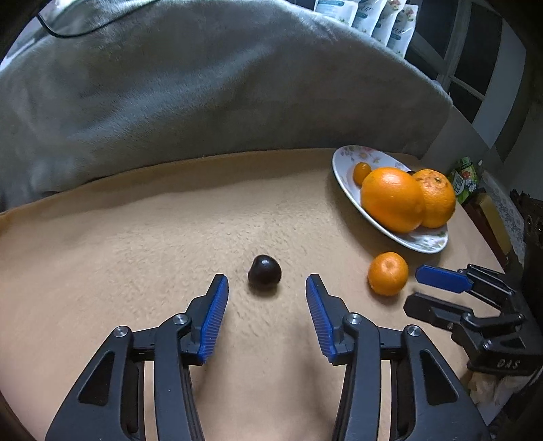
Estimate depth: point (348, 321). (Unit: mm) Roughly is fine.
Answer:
Point (348, 321) appears at a camera distance of 75mm.
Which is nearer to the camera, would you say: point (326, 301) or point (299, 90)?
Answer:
Checking point (326, 301) against point (299, 90), the one with less depth is point (326, 301).
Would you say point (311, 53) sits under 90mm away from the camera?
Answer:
no
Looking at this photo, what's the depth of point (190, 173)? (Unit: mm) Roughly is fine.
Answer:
The image puts point (190, 173) at a depth of 194mm.
